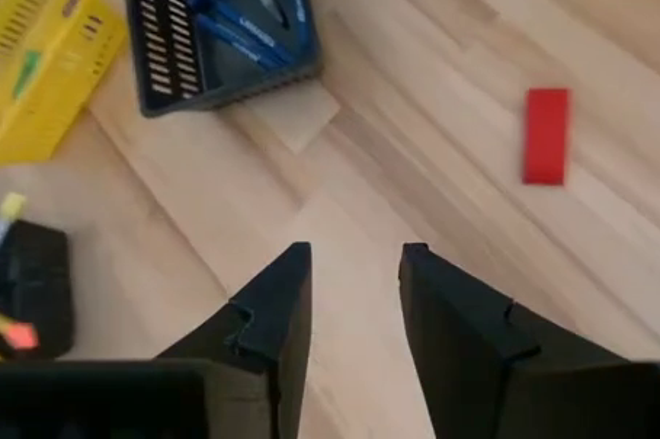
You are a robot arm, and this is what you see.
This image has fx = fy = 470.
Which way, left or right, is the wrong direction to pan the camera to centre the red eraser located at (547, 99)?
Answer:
Left.
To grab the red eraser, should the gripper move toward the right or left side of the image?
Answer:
Right.
